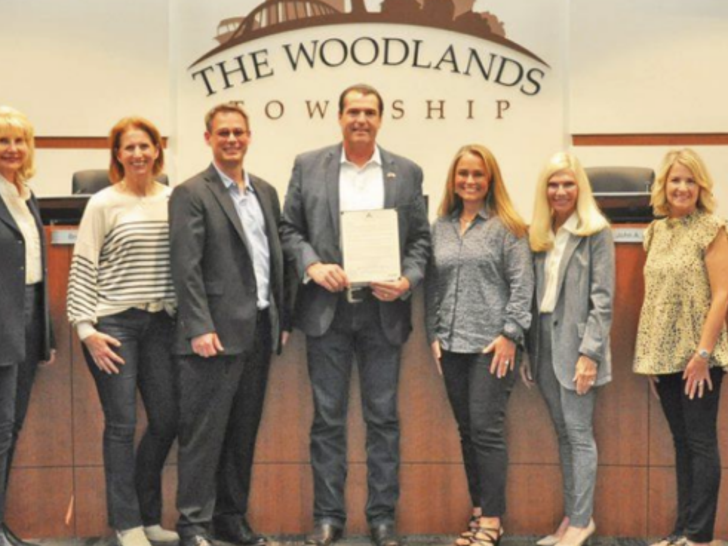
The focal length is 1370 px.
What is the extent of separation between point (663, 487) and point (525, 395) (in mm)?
602

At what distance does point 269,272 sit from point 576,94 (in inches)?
126

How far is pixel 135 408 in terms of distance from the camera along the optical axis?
489cm

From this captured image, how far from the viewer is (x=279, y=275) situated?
4871mm

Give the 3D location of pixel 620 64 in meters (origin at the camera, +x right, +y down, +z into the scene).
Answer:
(1.42, -1.15, 7.51)

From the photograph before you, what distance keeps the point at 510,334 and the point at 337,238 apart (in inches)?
27.8

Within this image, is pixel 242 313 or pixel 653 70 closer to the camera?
pixel 242 313

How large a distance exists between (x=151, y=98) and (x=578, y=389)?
3662 mm

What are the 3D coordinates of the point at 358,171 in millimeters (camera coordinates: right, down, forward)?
(-21, -370, 4969)

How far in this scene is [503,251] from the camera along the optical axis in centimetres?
486

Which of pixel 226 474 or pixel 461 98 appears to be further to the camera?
pixel 461 98

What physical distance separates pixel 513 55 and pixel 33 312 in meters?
3.69

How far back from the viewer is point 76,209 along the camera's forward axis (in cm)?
522

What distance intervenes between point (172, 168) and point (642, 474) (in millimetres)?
3569

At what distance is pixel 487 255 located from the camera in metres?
4.84

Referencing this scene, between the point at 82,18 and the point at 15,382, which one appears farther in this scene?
the point at 82,18

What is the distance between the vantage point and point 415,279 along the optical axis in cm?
485

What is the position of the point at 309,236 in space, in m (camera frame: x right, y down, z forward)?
(-0.20, -0.13, 4.97)

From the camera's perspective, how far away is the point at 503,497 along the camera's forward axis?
491 centimetres

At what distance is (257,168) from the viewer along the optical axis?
25.2 feet

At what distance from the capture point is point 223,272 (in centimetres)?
471
